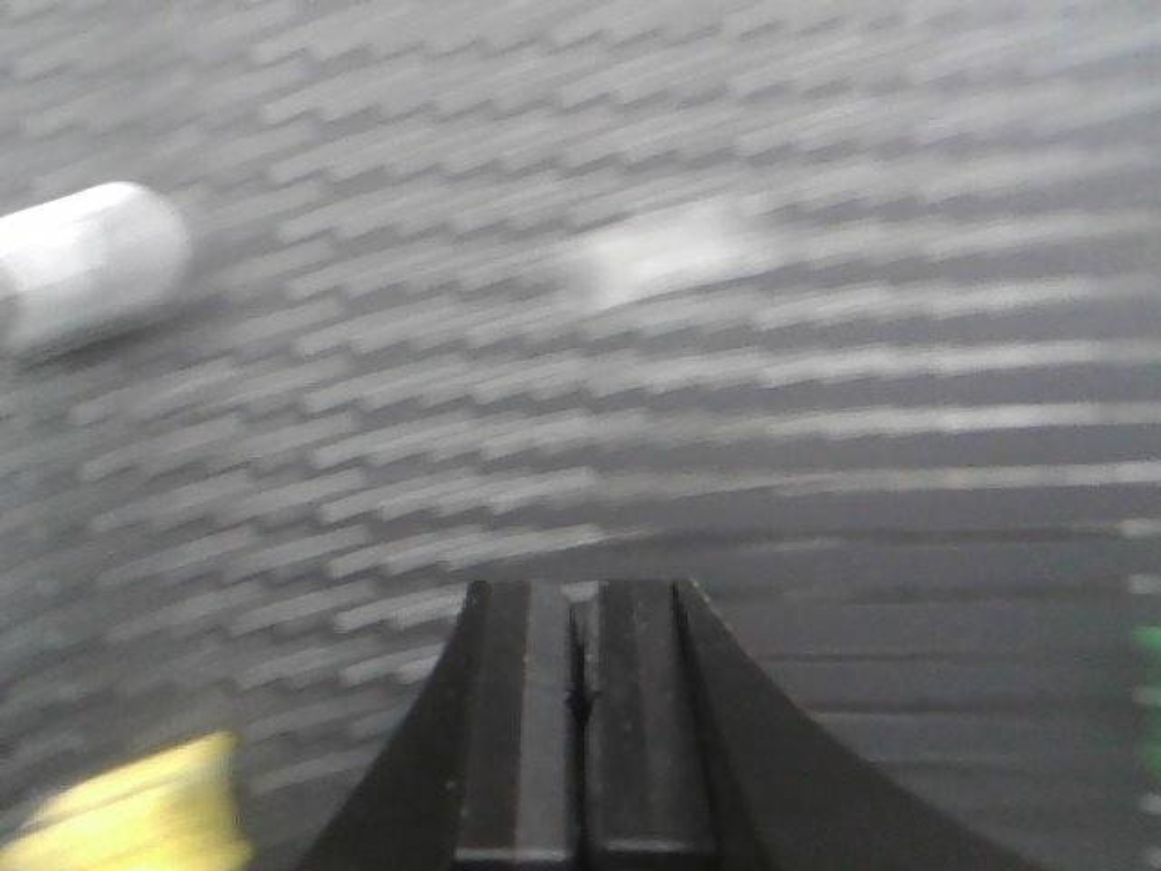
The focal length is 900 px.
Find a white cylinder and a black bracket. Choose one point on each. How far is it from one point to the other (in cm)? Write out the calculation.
White cylinder: at (95, 262), depth: about 22.6 cm
Black bracket: at (606, 733), depth: about 8.3 cm
Offset in the image plane: about 14.0 cm
Depth offset = 22.6 - 8.3 = 14.3 cm
Distance = sqrt(offset in the image plane^2 + depth offset^2) = sqrt(14.0^2 + 14.3^2) = 20.0 cm
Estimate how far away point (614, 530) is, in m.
0.263
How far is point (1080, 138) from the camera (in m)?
0.228
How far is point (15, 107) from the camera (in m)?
0.250
